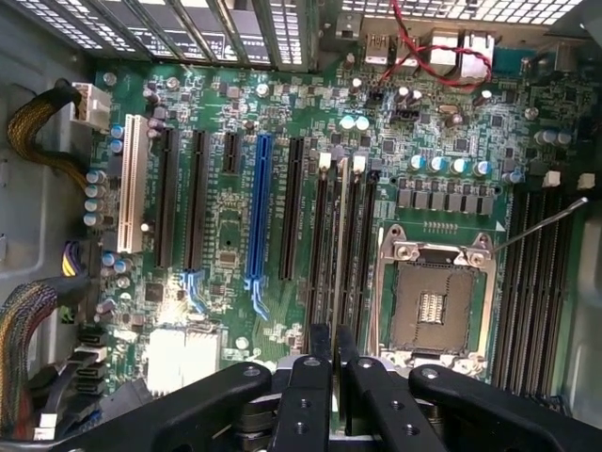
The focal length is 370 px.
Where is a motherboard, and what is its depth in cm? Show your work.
Location: (266, 204)
Edges: (89, 230), (510, 216)
Size in the image = √((510 − 89)² + (230 − 216)²) = 421 px
True size ≈ 27.3 cm
Distance = focal length × true size / size in the image = 370 × 27.3 / 421 = 24.0 cm
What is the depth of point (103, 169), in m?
0.239
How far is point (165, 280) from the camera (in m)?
0.243
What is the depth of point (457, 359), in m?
0.238
